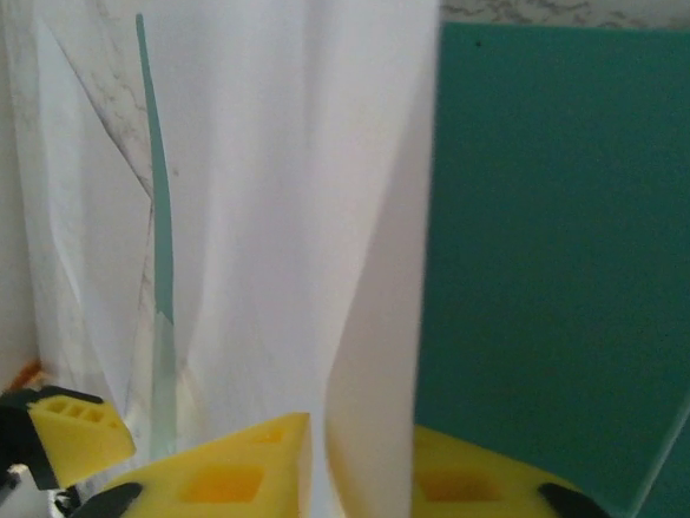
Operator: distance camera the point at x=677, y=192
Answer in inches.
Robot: about 2.8 inches
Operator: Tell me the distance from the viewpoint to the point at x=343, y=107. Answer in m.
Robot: about 0.121 meters
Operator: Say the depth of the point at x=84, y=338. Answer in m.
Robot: about 0.431 meters
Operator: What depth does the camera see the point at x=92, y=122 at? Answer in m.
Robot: about 0.312 meters
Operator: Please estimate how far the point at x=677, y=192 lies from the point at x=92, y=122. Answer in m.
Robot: about 0.339 meters
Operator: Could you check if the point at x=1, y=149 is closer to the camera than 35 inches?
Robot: yes
